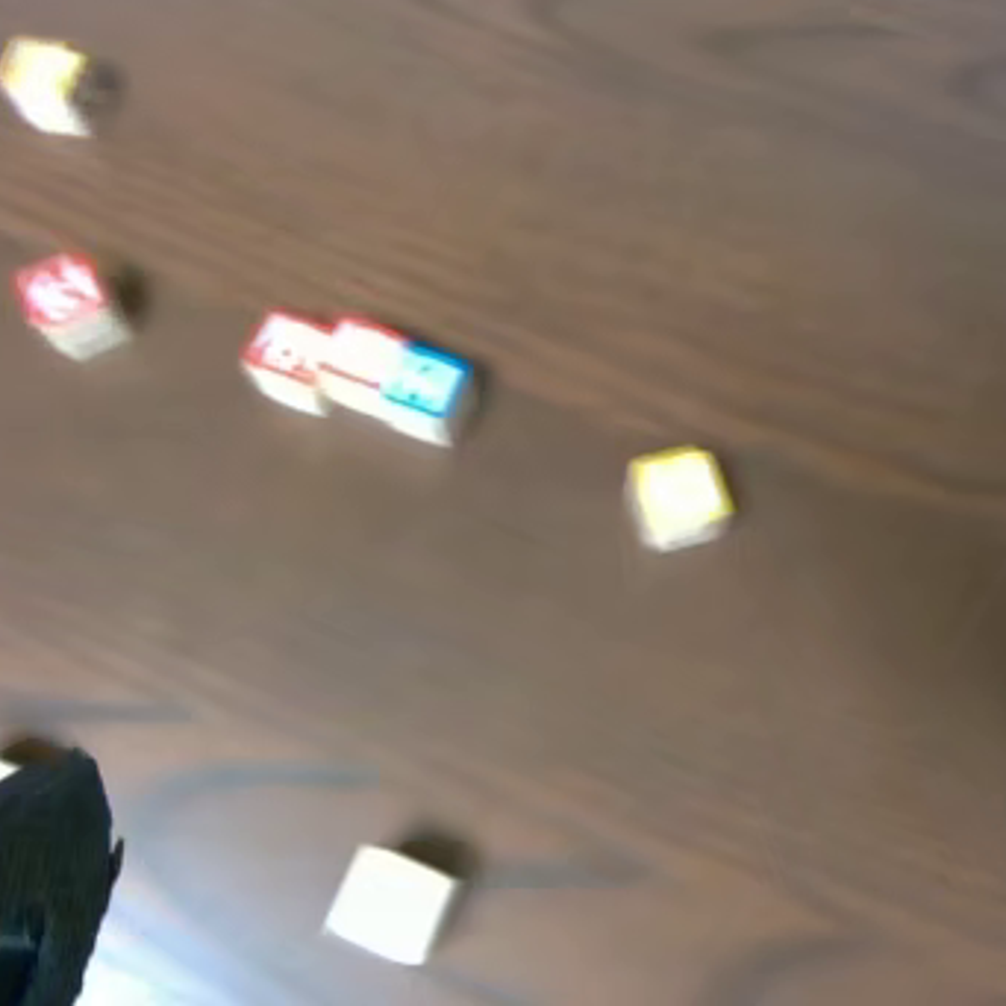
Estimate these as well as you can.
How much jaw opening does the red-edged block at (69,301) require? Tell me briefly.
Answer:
3.6 cm
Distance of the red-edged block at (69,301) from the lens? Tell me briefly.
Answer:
Depth: 43.4 cm.
